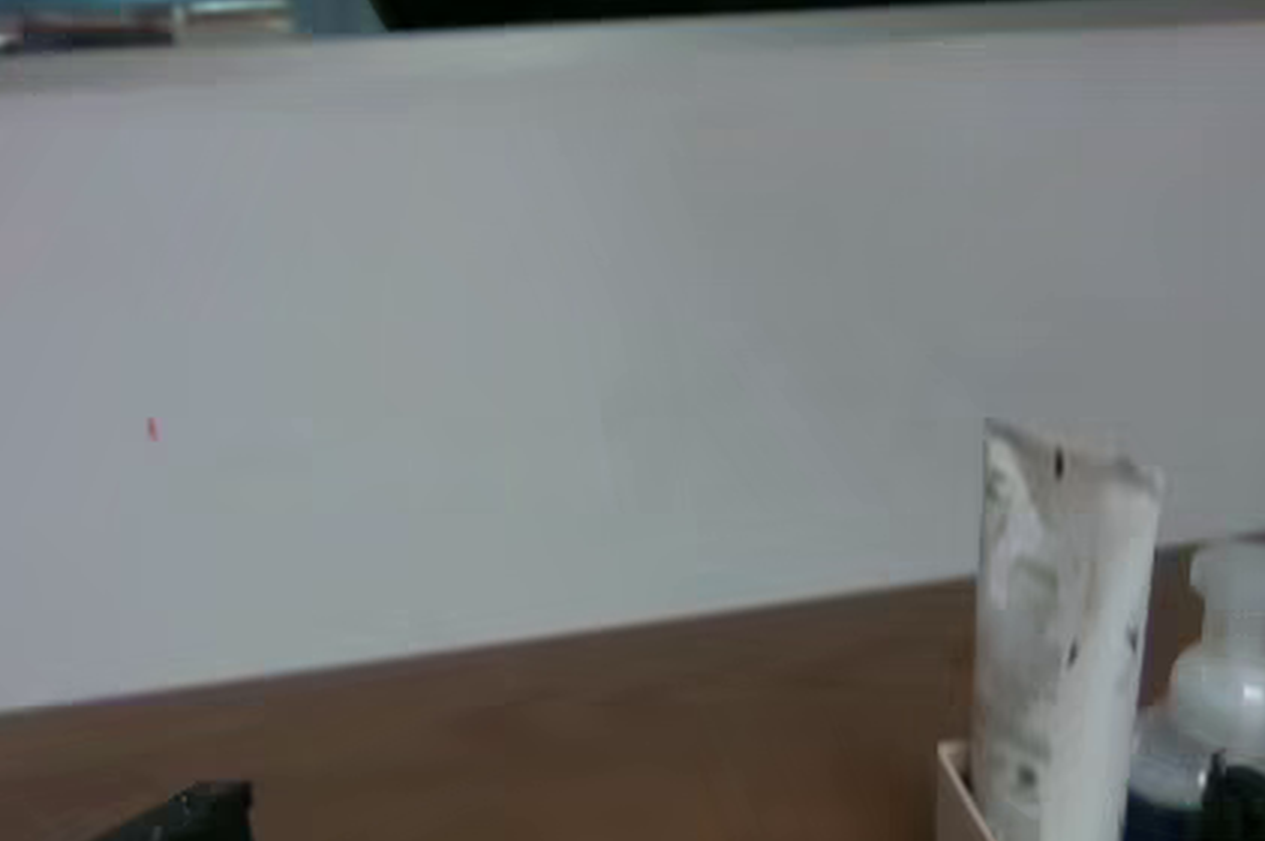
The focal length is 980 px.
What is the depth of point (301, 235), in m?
0.550
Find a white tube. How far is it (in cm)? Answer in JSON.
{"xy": [1074, 503], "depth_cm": 28.0}
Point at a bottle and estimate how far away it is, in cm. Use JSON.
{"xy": [1242, 707], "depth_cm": 30.6}
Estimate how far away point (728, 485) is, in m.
0.640
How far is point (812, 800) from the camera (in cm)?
46.9
